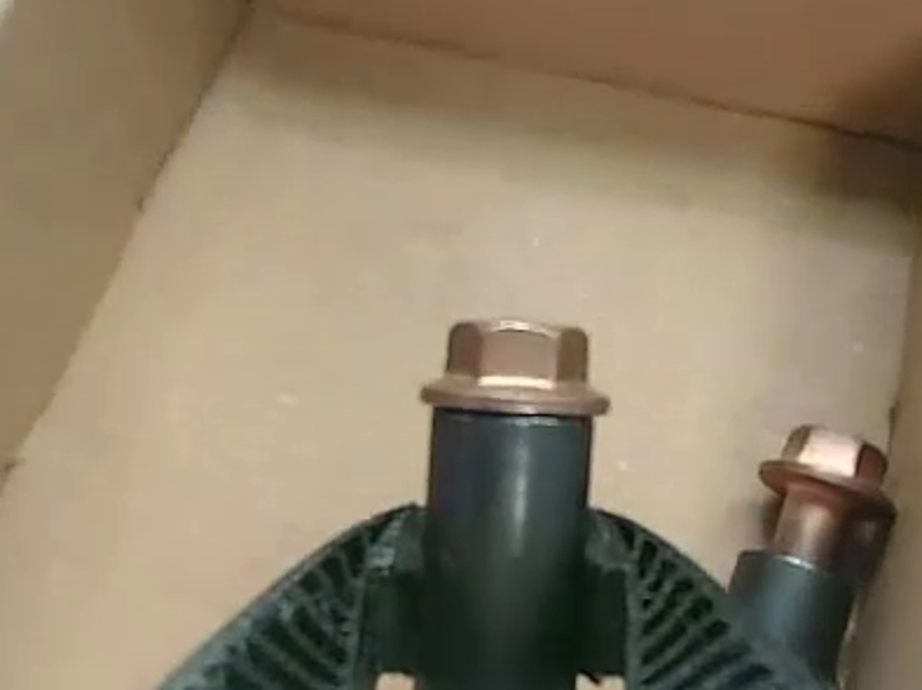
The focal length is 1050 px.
width across the long copper flanged bolt seen at <836, 513> ... 2 cm.
